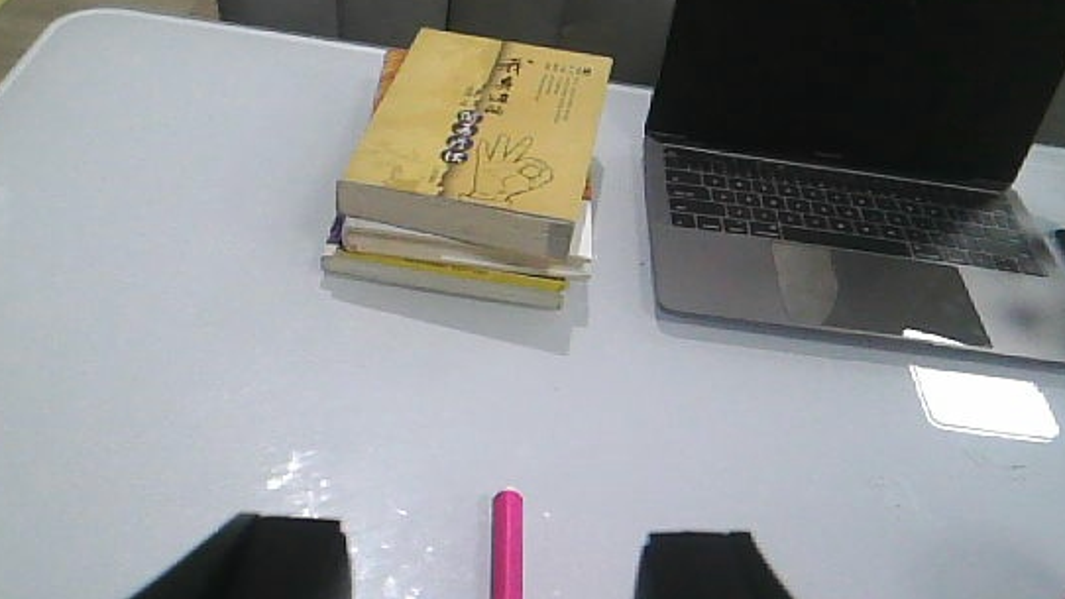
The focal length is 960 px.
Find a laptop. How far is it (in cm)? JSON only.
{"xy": [853, 89], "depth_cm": 73.4}
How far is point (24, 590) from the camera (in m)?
0.428
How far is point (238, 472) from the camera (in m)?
0.488
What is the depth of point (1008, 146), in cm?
75.8
